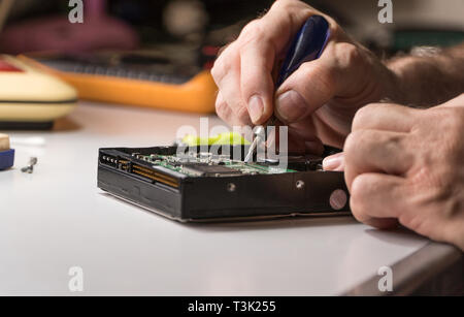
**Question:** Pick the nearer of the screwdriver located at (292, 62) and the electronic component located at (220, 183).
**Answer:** The electronic component is nearer the lens.

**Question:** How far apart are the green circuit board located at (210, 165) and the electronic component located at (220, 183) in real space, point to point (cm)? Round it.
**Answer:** They're about 4 centimeters apart.

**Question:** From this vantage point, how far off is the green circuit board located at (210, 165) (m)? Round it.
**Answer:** Close to 0.68 meters.

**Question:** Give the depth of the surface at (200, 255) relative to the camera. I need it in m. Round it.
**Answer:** The depth is 0.61 meters.

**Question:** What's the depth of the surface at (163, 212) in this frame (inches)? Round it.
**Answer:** The surface at (163, 212) sits about 26 inches away.

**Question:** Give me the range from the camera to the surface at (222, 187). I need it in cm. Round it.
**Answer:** Looks like 65 centimeters.

